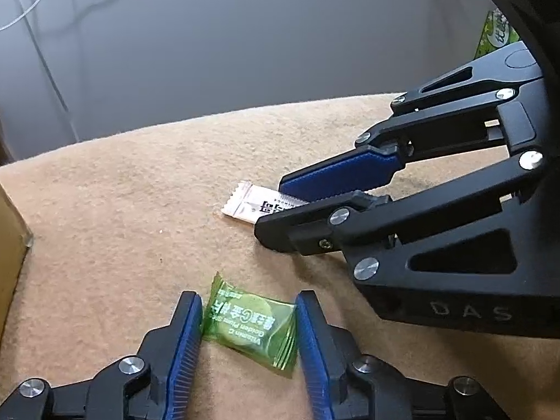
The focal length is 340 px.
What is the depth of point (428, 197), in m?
0.082
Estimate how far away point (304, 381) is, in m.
0.108
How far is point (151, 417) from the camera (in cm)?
6.5
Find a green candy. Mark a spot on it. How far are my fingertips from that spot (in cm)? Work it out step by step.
Where the fingertips would meet: at (248, 301), depth ≈ 13.1 cm
Green candy: at (250, 326), depth ≈ 11.6 cm
Ahead = object depth - fingertip depth = 11.6 - 13.1 = -1.5 cm
Right of the fingertips ≈ 0.1 cm
Down from the fingertips ≈ 0.5 cm
Total distance = sqrt(ahead^2 + right^2 + down^2) = sqrt((-1.5)^2 + 0.1^2 + 0.5^2) = 1.6 cm
